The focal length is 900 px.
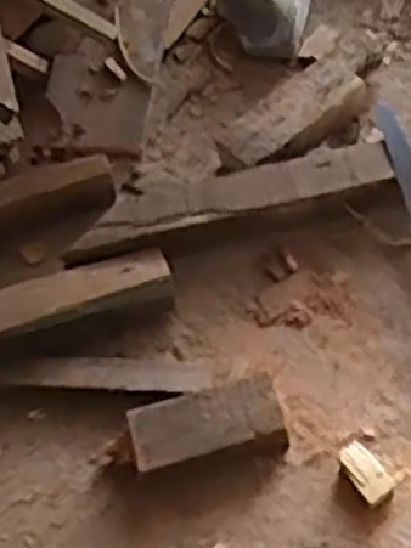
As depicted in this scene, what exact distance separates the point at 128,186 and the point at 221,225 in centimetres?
13.3

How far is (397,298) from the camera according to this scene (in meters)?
0.852

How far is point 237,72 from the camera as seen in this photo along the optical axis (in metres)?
1.025

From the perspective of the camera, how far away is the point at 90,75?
39.95 inches

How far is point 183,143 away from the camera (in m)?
1.001

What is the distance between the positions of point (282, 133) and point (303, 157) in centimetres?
4.2

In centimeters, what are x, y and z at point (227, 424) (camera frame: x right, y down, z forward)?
(1.9, 12.6, 77.0)

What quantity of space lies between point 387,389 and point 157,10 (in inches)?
20.69

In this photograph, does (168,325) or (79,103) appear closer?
(168,325)

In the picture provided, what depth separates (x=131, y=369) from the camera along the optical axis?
832 millimetres

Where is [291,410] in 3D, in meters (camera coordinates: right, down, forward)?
(0.077, 0.122, 0.818)

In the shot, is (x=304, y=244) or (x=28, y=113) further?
(x=28, y=113)

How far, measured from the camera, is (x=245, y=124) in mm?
932

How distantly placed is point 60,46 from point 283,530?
0.583 meters

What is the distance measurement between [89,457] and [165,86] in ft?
1.389

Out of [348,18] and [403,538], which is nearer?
[403,538]

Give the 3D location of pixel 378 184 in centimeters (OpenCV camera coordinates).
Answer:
(16.9, -8.8, 86.9)

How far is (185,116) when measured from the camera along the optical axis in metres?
1.014

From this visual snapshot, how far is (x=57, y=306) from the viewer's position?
83.7 cm

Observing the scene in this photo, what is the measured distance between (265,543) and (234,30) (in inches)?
23.03

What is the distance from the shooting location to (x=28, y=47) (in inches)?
40.43

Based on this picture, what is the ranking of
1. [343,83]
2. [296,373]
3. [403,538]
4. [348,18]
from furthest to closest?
[348,18]
[343,83]
[296,373]
[403,538]

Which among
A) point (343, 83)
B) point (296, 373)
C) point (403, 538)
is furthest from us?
point (343, 83)
